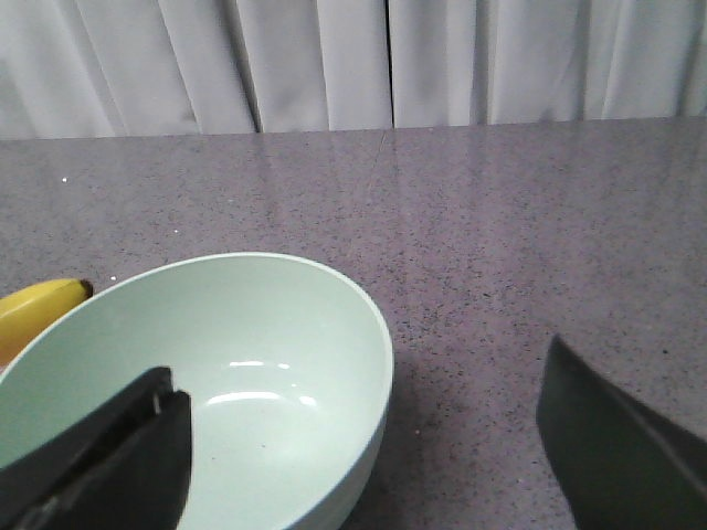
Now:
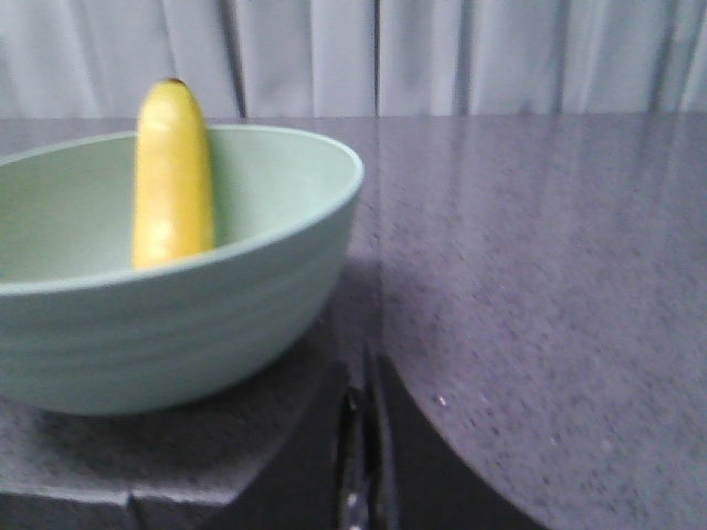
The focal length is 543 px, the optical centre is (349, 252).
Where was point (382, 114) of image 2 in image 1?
[399, 125]
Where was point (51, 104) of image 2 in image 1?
[64, 125]
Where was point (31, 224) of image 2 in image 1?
[83, 376]
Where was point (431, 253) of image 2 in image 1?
[458, 344]
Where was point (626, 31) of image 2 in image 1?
[653, 33]
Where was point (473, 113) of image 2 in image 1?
[492, 122]
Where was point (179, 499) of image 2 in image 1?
out of view
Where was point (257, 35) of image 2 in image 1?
[266, 51]
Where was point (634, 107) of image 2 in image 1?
[660, 112]
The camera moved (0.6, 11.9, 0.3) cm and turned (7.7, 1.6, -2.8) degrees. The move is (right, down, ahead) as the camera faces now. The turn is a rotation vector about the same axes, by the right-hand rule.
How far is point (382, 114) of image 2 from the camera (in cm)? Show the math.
In image 1: (399, 125)
Lens distortion: small
Without the rotation = (399, 125) rotated by (-7.7, -1.6, 2.8) degrees = (387, 202)
Disparity in y = 202 − 114 = 88 px
Pixels from centre = 202 − 252 = -50 px
Depth = (focal length × move down − pixels from centre × move ahead) ÷ disparity = (543 × 11.9 − (-50) × 0.3) ÷ 88 = (6461.7 − (-15)) ÷ 88 = 6476.7 ÷ 88 = 73.6 cm
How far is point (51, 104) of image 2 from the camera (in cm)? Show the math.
In image 1: (64, 125)
Lens distortion: small
Without the rotation = (64, 125) rotated by (-7.7, -1.6, 2.8) degrees = (56, 185)
Disparity in y = 185 − 104 = 81 px
Pixels from centre = 185 − 252 = -67 px
Depth = (focal length × move down − pixels from centre × move ahead) ÷ disparity = (543 × 11.9 − (-67) × 0.3) ÷ 81 = (6461.7 − (-20.1)) ÷ 81 = 6481.8 ÷ 81 = 80.0 cm
